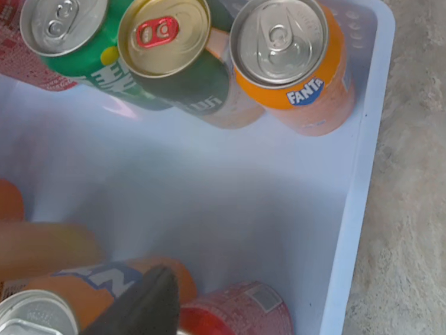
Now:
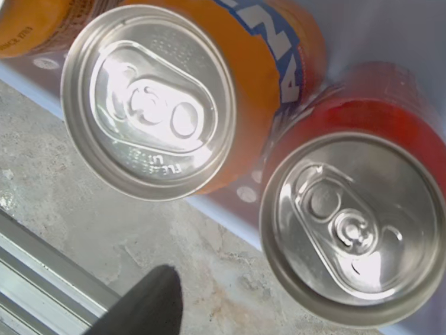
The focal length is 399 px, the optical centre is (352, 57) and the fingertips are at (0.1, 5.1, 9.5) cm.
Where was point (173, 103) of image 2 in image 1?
out of view
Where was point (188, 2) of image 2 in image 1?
[55, 281]
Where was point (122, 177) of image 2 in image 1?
out of view
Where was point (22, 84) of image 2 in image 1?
out of view
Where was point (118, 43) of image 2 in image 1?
[6, 323]
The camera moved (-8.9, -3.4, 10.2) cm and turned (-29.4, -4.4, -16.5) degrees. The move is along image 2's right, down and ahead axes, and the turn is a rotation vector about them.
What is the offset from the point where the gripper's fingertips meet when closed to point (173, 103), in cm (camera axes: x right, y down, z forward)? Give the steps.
Same point in image 1: out of view, so can't triangulate
Depth by eye: about 11.5 cm
Right of the camera = (x - centre x) * depth / focal length = (173 - 352) * 11.5 / 399 = -5.2 cm
Down from the camera = (y - centre y) * depth / focal length = (103 - 57) * 11.5 / 399 = 1.3 cm
Offset = (right, down, depth) - fingertips = (-5.2, 1.3, 11.5) - (0.1, 5.1, 9.5) = (-5.3, -3.8, 2.0) cm
Between the fingers? no
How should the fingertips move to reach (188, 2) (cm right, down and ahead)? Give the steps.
Same point in image 1: (55, 281)
Lens distortion: small
With the camera's turn undone = (55, 281) rotated by (29.4, 4.4, 16.5) degrees = (105, -20)
Parallax in x = 105 - 188 = -83 px
Pixels from centre = 105 - 352 = -247 px
Depth = (focal length * move right - pixels from centre * move ahead) / parallax = (399 * (-8.9) - (-247) * 10.2) / (-83) = (-3551.1 - (-2519.4)) / (-83) = -1031.7 / (-83) = 12.4 cm
Right of the camera = (x - centre x) * depth / focal length = (188 - 352) * 12.4 / 399 = -5.1 cm
Down from the camera = (y - centre y) * depth / focal length = (2 - 57) * 12.4 / 399 = -1.7 cm
Offset = (right, down, depth) - fingertips = (-5.1, -1.7, 12.4) - (0.1, 5.1, 9.5) = (-5.2, -6.8, 2.9) cm
Between the fingers? no
